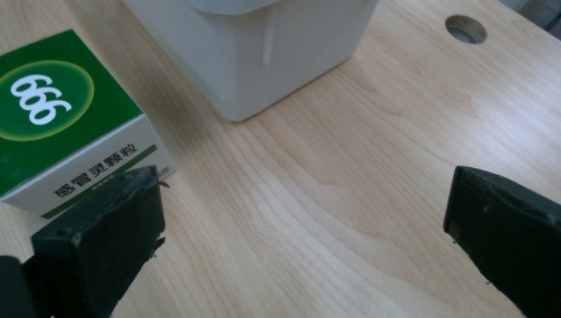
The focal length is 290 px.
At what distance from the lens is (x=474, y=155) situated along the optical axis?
25.2 cm

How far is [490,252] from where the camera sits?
7.1 centimetres

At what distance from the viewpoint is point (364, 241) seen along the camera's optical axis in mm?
209

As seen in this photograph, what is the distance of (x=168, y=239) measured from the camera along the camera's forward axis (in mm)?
198

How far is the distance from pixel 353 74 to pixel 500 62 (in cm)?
17.1

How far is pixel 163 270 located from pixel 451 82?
31.0 centimetres

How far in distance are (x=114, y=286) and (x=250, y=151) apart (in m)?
0.173

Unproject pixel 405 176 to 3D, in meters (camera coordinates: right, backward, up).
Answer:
(0.103, -0.236, -0.015)

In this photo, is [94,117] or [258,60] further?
[258,60]

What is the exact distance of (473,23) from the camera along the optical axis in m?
0.338

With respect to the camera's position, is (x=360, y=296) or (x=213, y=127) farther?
(x=213, y=127)

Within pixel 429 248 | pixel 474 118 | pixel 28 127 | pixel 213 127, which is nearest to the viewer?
pixel 28 127

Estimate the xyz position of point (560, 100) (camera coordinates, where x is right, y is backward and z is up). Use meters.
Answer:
(0.286, -0.292, 0.060)

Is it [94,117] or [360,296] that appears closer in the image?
[94,117]

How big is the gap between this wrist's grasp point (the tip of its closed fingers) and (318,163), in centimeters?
12.5

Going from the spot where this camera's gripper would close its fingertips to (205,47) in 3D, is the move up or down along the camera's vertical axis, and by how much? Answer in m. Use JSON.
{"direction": "up", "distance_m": 0.075}

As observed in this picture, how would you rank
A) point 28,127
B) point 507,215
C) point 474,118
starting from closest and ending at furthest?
1. point 507,215
2. point 28,127
3. point 474,118

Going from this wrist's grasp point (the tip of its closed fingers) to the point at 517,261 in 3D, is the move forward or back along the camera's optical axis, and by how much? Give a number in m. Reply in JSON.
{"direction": "back", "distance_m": 0.049}

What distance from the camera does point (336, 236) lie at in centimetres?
20.9

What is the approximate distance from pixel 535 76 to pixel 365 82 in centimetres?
19.2

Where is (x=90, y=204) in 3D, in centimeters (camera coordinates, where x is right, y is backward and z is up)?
(-4.3, -6.6, -1.1)

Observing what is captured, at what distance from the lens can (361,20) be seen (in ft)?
0.784

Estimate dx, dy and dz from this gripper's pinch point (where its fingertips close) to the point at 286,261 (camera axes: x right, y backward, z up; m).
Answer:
(-0.004, -0.086, -0.064)

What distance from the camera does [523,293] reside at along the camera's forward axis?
0.063 metres

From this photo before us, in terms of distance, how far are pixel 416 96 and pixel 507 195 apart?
0.770 feet

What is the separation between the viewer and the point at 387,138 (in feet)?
0.827

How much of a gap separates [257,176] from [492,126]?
227mm
